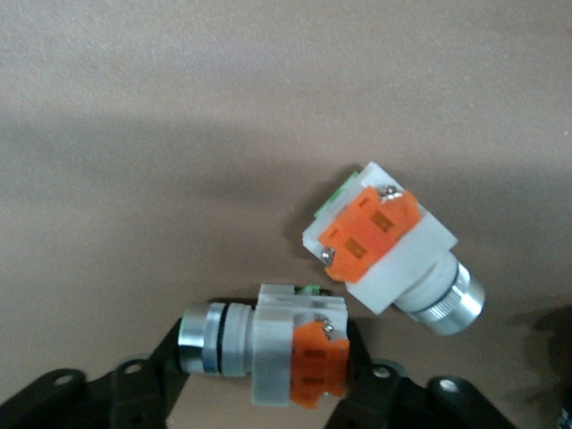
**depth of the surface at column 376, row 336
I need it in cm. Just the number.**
15.2

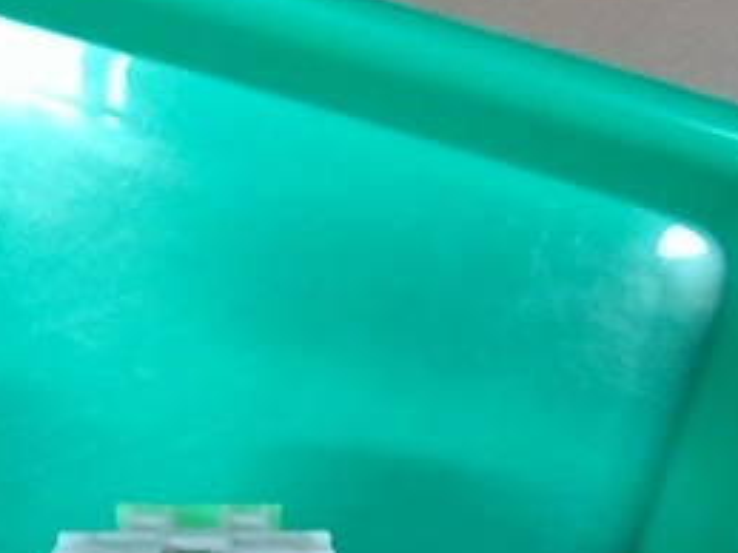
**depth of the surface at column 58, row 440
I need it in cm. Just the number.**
23.0

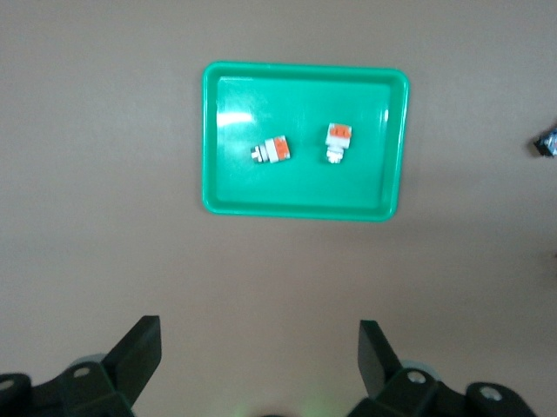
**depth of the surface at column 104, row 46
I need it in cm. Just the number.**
55.7

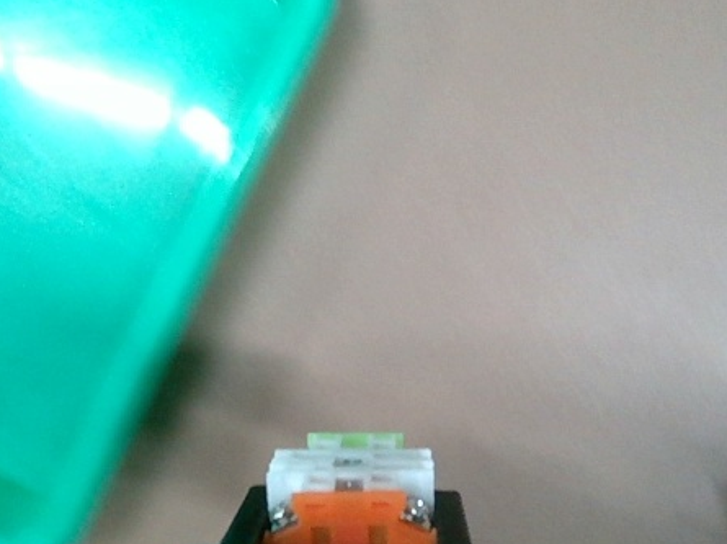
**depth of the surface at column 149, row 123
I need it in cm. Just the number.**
24.0

